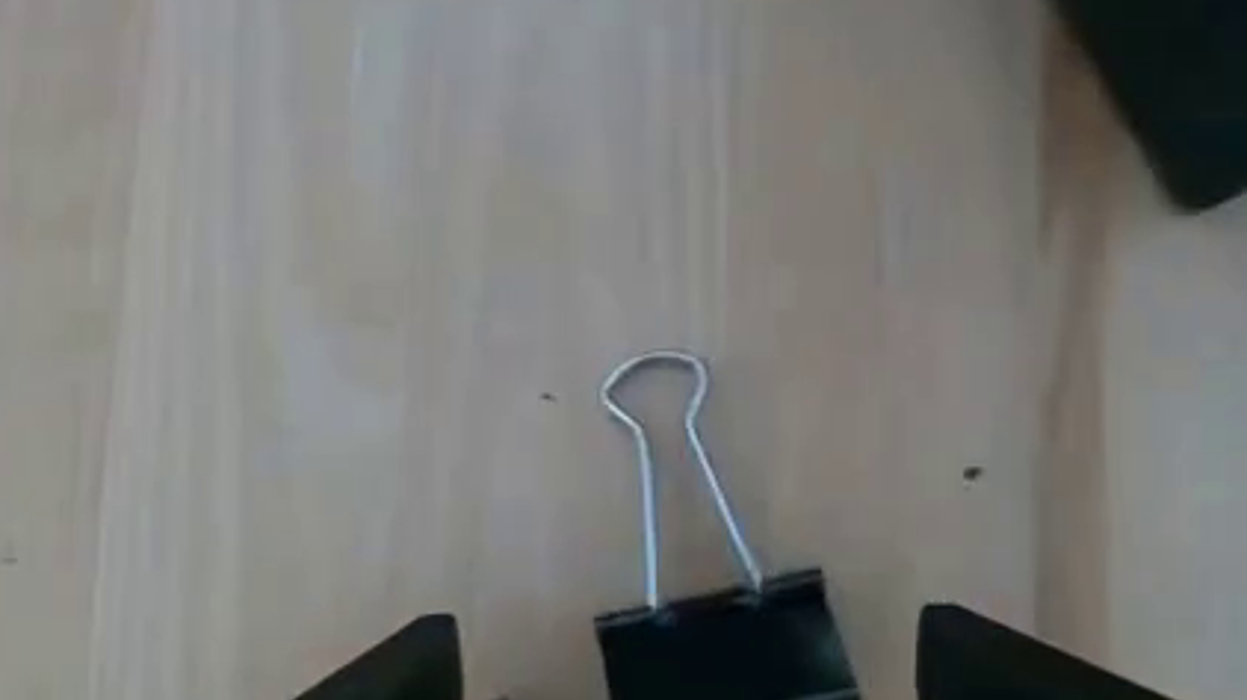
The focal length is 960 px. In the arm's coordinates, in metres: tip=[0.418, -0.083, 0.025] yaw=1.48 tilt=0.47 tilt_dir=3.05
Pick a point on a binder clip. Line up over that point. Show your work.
Binder clip: pixel (722, 648)
Where the gripper would land: (664, 628)
Error right in the image ~ 0.008 m
Error up in the image ~ -0.003 m
Image right, in the arm's axes = (cos(yaw), sin(yaw)) = (cos(1.48), sin(1.48)) = (0.091, 0.996)
Image up, in the arm's axes = (-sin(yaw), cos(yaw)) = (-0.996, 0.091)
Move = error right * image right + error up * image up = 0.008 * (0.091, 0.996) + (-0.003) * (-0.996, 0.091) = (0.004, 0.008) m
Goal = tip + move = (0.418, -0.083) + (0.004, 0.008) = (0.422, -0.075) m
Distance to move = sqrt(0.004**2 + 0.008**2) = 0.009 m
Lined up to begin with (within 0.02 m)? 0.009 < 0.02, so yes
